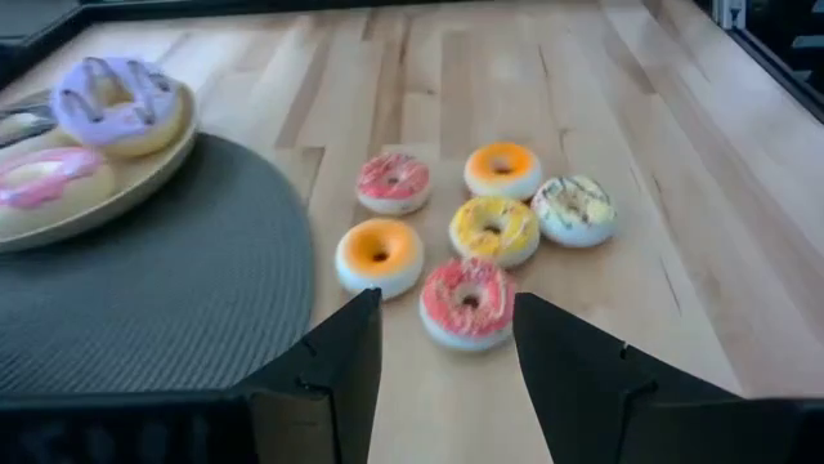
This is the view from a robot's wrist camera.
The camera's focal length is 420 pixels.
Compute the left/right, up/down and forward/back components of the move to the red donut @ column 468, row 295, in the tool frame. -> Right 1.6 cm; down 4.6 cm; forward 9.3 cm
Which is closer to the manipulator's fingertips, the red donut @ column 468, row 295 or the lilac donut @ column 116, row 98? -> The red donut
